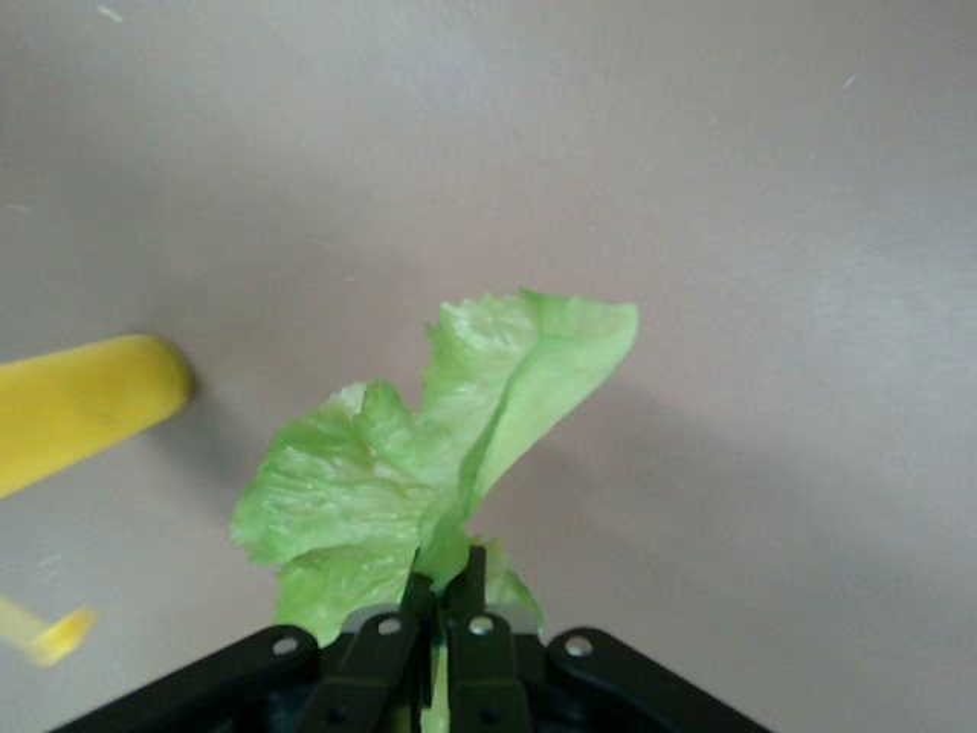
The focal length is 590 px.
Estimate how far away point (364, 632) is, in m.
0.118
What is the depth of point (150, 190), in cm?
29.5
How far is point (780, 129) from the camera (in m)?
0.257
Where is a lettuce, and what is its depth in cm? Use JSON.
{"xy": [371, 481], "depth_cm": 17.4}
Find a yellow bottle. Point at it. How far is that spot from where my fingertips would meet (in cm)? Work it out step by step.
Where the fingertips would meet: pixel (453, 583), depth ~ 16.4 cm
Yellow bottle: pixel (72, 403), depth ~ 23.3 cm
Forward = object depth - fingertip depth = 23.3 - 16.4 = 6.9 cm
Right of the fingertips ~ -15.6 cm
Down from the fingertips ~ -4.6 cm
Total distance = sqrt(forward**2 + right**2 + down**2) = sqrt(6.9**2 + (-15.6)**2 + (-4.6)**2) = 17.7 cm
